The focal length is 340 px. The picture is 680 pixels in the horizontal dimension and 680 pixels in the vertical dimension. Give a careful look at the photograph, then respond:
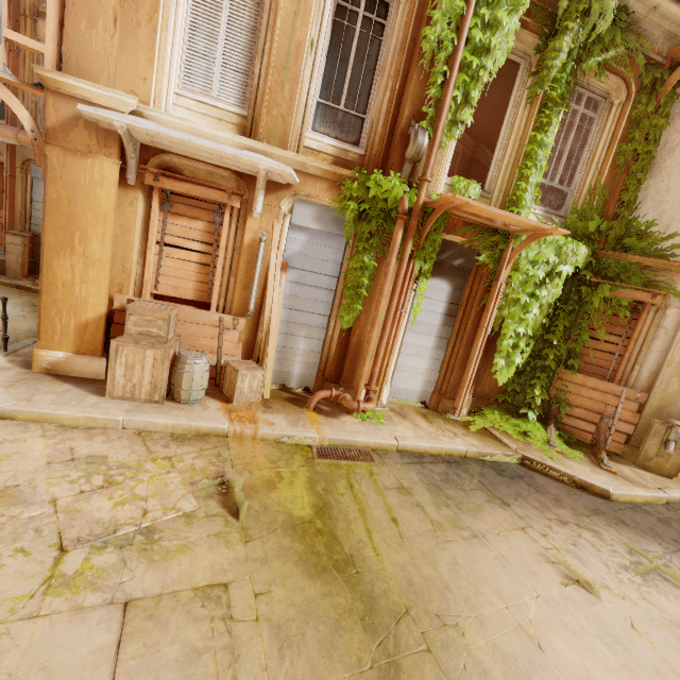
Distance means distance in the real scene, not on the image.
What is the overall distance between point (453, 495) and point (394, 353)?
3.28 metres

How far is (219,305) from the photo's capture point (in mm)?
6629

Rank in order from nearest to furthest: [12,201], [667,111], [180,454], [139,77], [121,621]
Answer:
1. [121,621]
2. [180,454]
3. [139,77]
4. [667,111]
5. [12,201]

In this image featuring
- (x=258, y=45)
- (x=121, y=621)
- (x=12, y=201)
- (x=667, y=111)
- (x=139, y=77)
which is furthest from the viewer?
(x=12, y=201)

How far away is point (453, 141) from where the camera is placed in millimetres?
6859

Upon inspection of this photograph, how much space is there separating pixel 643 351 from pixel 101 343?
11.3 m

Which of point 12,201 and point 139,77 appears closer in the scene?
point 139,77

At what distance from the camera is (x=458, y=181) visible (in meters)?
7.14

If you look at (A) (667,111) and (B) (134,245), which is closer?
(B) (134,245)

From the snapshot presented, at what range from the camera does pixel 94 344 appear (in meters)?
5.89

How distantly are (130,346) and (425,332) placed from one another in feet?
19.3

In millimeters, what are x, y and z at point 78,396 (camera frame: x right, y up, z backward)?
(-4077, -885, -5293)

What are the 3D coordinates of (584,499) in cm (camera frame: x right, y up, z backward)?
(439, -286, -609)

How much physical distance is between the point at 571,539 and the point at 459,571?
2233 mm

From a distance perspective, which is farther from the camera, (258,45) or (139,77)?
(258,45)

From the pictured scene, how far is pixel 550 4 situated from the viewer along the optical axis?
6398mm

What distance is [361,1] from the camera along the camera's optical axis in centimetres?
614

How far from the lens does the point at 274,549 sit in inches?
141

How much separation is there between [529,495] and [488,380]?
343cm

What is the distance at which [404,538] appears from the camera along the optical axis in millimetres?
4180

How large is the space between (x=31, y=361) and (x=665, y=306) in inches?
505

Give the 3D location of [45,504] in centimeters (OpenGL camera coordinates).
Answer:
(-300, -167, -346)

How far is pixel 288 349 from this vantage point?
726 centimetres
